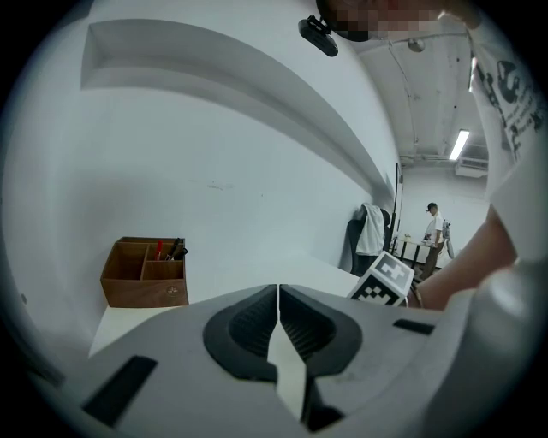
How much distance separates the camera from the spot at pixel column 363, row 233? Use cm.
About 93.2 cm

i need the depth for the spot at pixel column 242, row 171
Use cm.
About 44.0 cm

Quick check: how far is the spot at pixel column 242, row 171 from the spot at pixel column 315, row 102? Use cm.
About 44.9 cm

How far from the spot at pixel column 229, row 162 is the spot at pixel column 182, row 221? Use cm.
About 24.6 cm

Tell me how far into the scene the spot at pixel column 320, row 266 sits, measured from the camera. Use cm.
About 60.5 cm

I'm trying to tell which is farther from the camera, the spot at pixel column 229, row 162 or the spot at pixel column 182, row 221.
The spot at pixel column 229, row 162

What's the distance from my viewpoint to the spot at pixel column 280, row 102? Use cm.
About 47.5 cm

